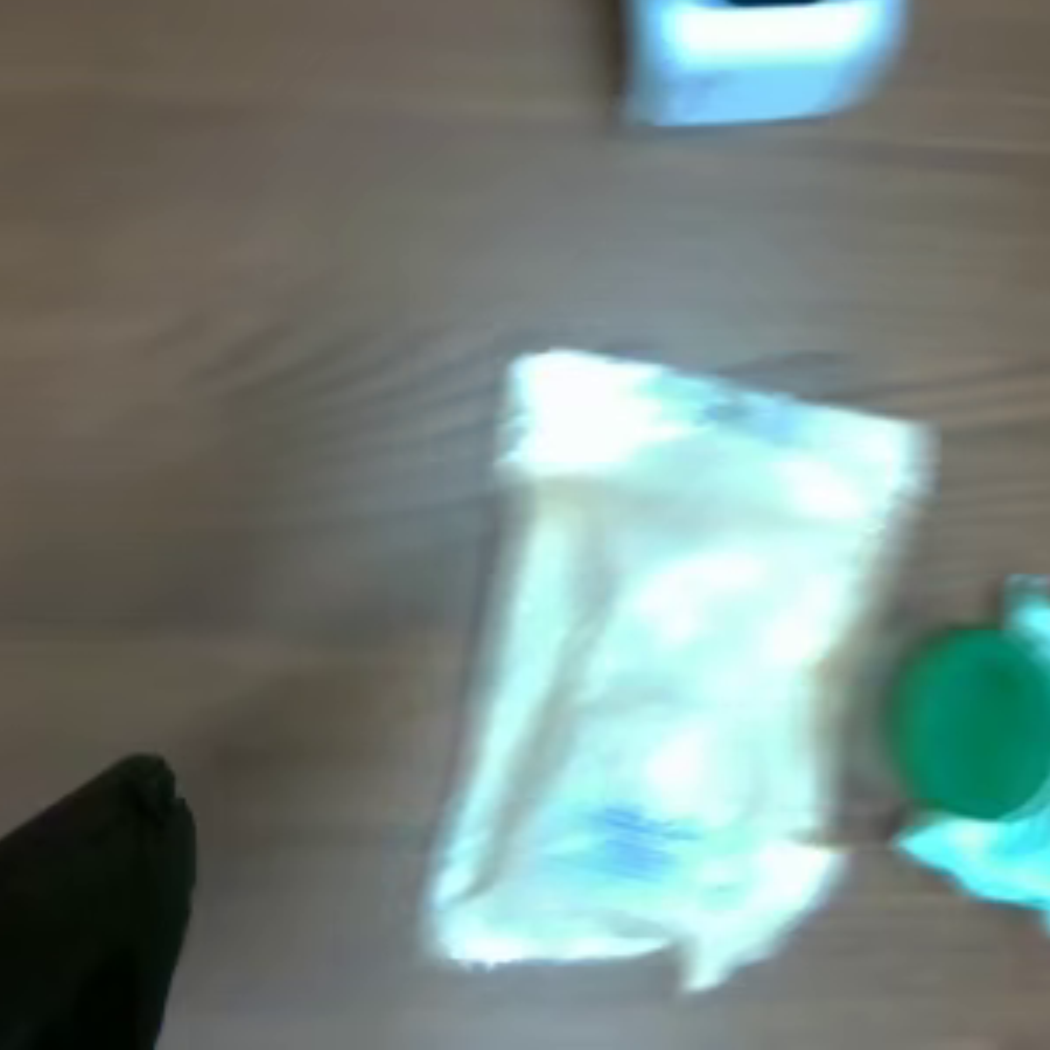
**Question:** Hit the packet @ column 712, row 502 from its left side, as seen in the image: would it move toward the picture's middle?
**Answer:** No.

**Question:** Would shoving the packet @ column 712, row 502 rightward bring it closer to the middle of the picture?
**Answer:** No.

